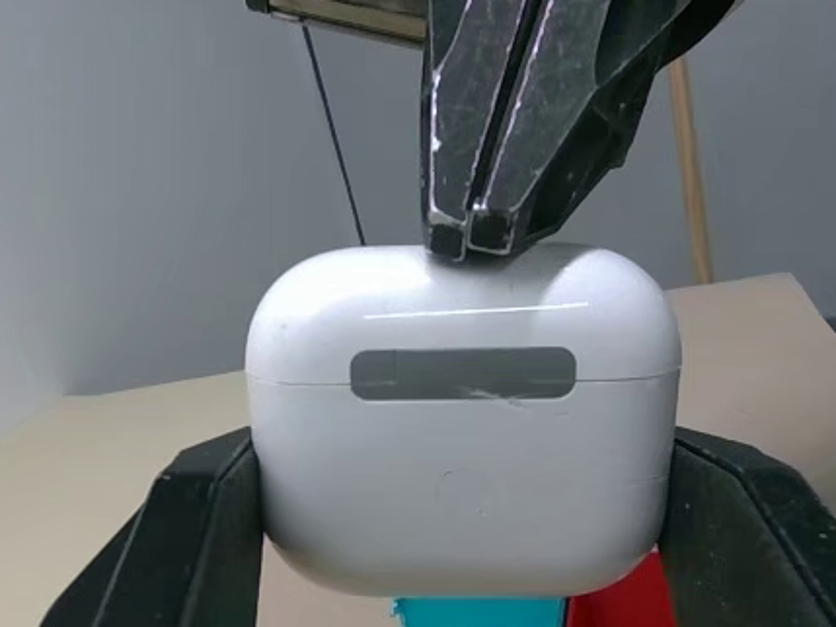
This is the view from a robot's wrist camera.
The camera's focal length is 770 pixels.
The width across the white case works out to 1.9 inches.
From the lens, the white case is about 3.4 inches away.
